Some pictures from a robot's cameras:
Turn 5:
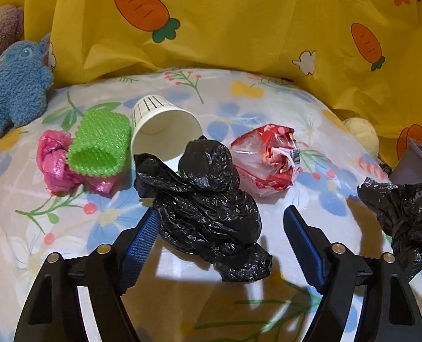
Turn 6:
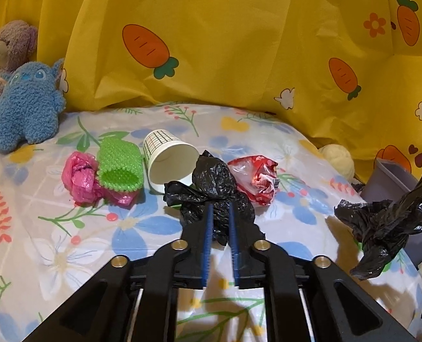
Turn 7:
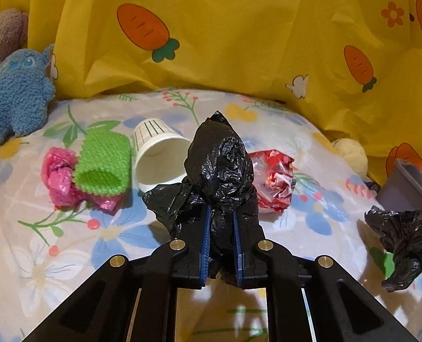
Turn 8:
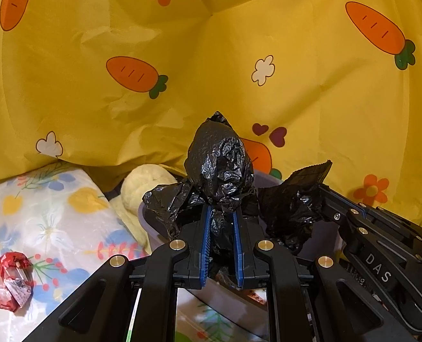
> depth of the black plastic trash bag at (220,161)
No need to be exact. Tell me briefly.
Somewhere near 11 centimetres.
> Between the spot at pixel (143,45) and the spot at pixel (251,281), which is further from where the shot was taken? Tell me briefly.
My answer is the spot at pixel (143,45).
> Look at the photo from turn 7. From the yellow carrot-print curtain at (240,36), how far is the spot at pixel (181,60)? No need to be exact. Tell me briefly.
~14 centimetres
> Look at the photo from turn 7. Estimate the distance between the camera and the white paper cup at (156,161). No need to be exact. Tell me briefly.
About 18 centimetres.
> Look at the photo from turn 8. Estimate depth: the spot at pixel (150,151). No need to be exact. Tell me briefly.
Looks like 51 centimetres.
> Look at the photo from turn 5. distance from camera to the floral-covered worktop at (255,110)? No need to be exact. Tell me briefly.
Around 29 centimetres.
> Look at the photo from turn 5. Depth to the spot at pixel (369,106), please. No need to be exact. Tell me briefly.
About 44 centimetres from the camera.
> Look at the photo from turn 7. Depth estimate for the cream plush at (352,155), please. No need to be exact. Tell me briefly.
38 centimetres.
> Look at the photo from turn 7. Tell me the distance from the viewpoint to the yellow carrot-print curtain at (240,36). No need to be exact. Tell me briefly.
It's roughly 29 centimetres from the lens.
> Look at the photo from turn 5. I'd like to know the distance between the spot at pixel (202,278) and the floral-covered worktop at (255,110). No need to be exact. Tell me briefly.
Roughly 25 centimetres.
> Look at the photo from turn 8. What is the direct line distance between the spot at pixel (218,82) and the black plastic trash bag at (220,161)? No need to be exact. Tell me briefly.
Roughly 39 centimetres.
